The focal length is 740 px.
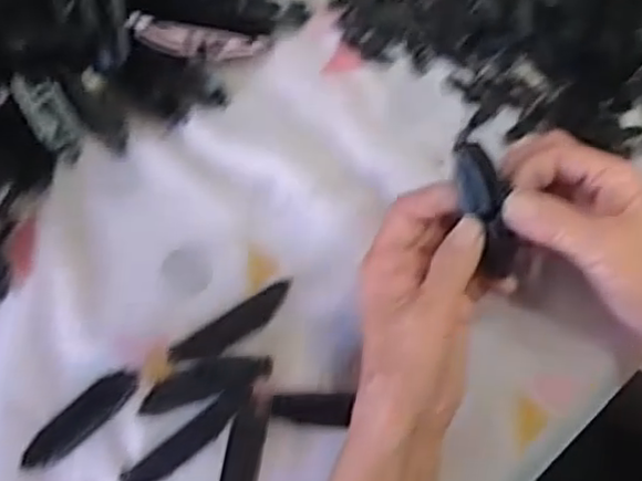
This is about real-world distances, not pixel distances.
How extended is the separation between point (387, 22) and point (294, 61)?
63 mm

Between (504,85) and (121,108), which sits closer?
(504,85)

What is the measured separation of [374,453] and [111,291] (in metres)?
0.205

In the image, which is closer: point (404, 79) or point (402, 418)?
point (402, 418)

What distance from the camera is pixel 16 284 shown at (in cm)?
51.9

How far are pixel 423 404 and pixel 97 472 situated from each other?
0.697 ft

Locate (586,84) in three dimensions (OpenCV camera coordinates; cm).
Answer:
(16.0, -9.5, 42.3)

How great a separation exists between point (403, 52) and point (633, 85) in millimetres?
146

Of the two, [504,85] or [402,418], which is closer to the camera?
[402,418]

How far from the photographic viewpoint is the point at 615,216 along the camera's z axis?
1.141 feet

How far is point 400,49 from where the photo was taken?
46.8 cm

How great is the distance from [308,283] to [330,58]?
0.466 ft

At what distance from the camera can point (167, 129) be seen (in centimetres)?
49.8

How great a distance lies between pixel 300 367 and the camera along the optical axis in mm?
466

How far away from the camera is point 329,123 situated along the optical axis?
47.6 cm

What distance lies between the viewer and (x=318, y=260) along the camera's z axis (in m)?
0.475

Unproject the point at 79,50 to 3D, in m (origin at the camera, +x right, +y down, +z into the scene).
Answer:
(-0.135, -0.114, 0.487)

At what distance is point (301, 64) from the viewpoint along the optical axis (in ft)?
1.583

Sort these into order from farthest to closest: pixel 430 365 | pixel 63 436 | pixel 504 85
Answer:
1. pixel 63 436
2. pixel 504 85
3. pixel 430 365

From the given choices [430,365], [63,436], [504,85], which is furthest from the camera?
[63,436]

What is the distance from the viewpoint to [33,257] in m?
0.518

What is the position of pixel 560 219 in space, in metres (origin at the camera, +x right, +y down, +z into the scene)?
(0.120, -0.010, 0.356)
